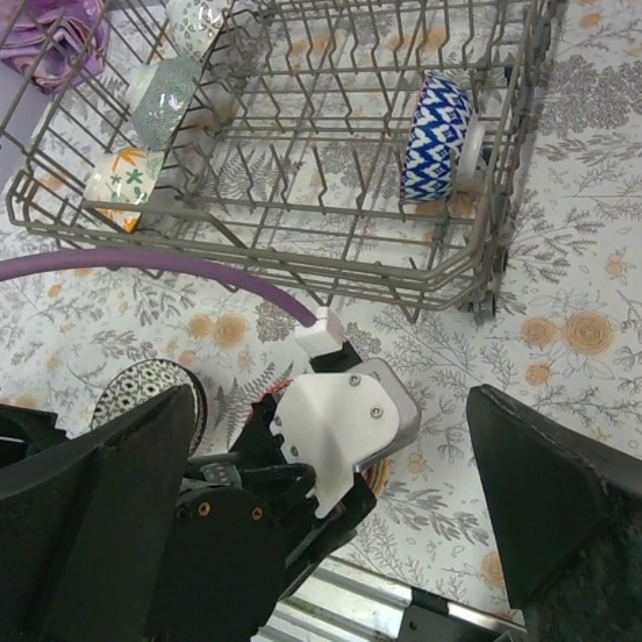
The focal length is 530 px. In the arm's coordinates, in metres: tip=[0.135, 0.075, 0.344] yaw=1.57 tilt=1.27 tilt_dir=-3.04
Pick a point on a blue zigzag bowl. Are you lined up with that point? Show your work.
Blue zigzag bowl: at (435, 139)
Spot straight below the gripper: (470, 492)
Gap right in the picture ~ 0.013 m (as if seen from straight overhead; perspective puts the point's pixel left of the landing spot)
Gap up in the picture ~ 0.263 m
Picture right, in the arm's axes = (cos(yaw), sin(yaw)) = (cos(1.57), sin(1.57)) = (0.001, 1.000)
Picture up, in the arm's axes = (-sin(yaw), cos(yaw)) = (-1.000, 0.001)
Move = gap right * picture right + gap up * picture up = 0.013 * (0.001, 1.000) + 0.263 * (-1.000, 0.001) = (-0.263, 0.013) m
New position = tip + move = (0.135, 0.075) + (-0.263, 0.013) = (-0.128, 0.088) m
Distance to move = sqrt((-0.263)**2 + 0.013**2) = 0.263 m
Lined up (within 0.02 m)? 0.263 >= 0.02, so no
